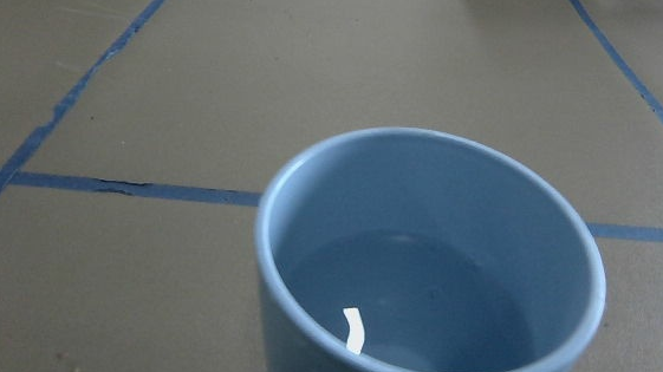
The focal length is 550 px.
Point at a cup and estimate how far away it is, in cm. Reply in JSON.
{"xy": [431, 279], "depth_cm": 17.7}
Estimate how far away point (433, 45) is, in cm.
45.6
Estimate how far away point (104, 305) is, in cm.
22.1
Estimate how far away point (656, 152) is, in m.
0.354
